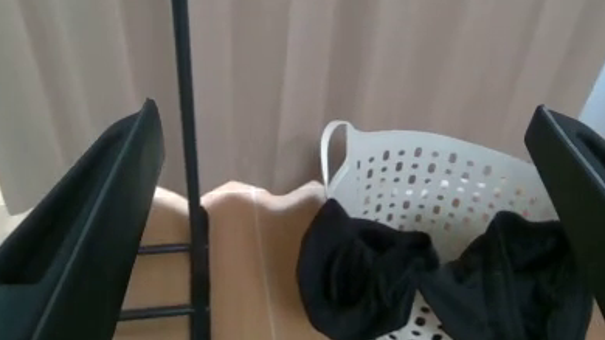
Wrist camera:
<question>Report the depth value at the surface at (580, 28).
a. 224.2 cm
b. 112.2 cm
c. 56.2 cm</question>
<answer>b</answer>
<question>Camera-to-surface at (481, 308) range?
a. 67.7 cm
b. 42.3 cm</question>
<answer>a</answer>
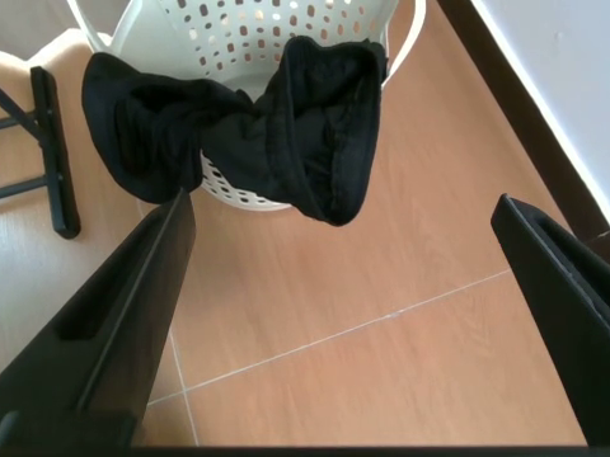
<question>Report the depth value at the surface at (225, 245).
a. 81.7 cm
b. 46.4 cm</question>
<answer>a</answer>
<question>Camera-to-surface at (254, 337) range?
a. 75.4 cm
b. 51.7 cm</question>
<answer>a</answer>
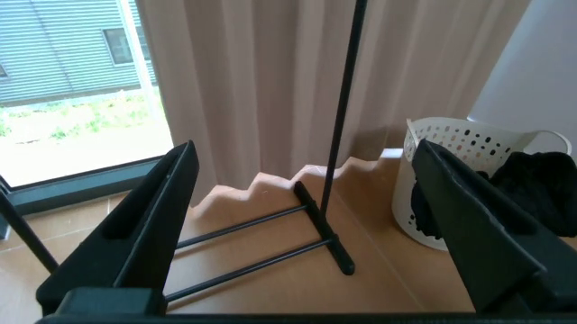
<question>Report the depth value at the surface at (56, 117).
a. 392.4 cm
b. 194.3 cm
c. 47.6 cm
d. 96.2 cm</question>
<answer>d</answer>
<question>Camera-to-surface at (386, 49) range?
a. 51.3 cm
b. 100.9 cm</question>
<answer>b</answer>
